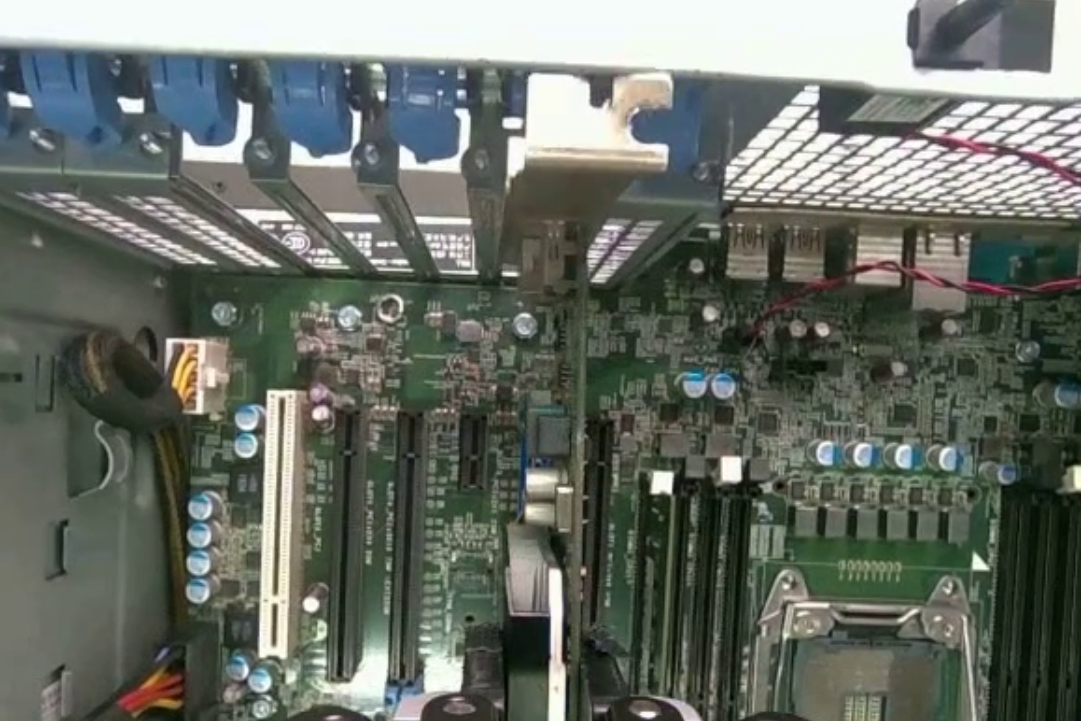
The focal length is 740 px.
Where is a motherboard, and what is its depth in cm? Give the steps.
Pixel: (790, 479)
Opposite edges: (193, 470), (1009, 526)
Size in the image = √((1009 − 193)² + (526 − 470)²) = 818 px
Physical size ≈ 27.6 cm
Distance = focal length × physical size ÷ size in the image = 740 × 27.6 ÷ 818 = 25.0 cm
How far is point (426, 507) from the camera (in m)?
0.25
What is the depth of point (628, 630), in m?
0.25
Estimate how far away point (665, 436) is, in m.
0.24
